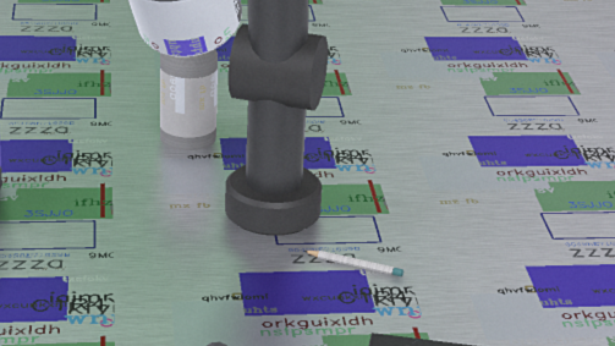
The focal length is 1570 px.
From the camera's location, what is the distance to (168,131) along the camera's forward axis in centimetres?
160.7

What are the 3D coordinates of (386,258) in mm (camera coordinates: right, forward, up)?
(73, 1440, -79)

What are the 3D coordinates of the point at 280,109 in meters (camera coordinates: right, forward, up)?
(-0.024, 1.423, 0.057)

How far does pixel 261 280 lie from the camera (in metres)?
1.397

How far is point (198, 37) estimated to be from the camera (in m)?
1.070

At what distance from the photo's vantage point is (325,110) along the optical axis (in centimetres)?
170.7

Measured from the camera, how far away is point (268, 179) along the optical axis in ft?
4.779

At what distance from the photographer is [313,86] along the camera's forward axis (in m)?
1.410

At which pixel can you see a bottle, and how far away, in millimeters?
(188,100), 1583 millimeters

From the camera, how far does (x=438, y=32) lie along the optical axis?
191.4cm

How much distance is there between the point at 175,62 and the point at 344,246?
0.266 metres

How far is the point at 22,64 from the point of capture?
1.773 m
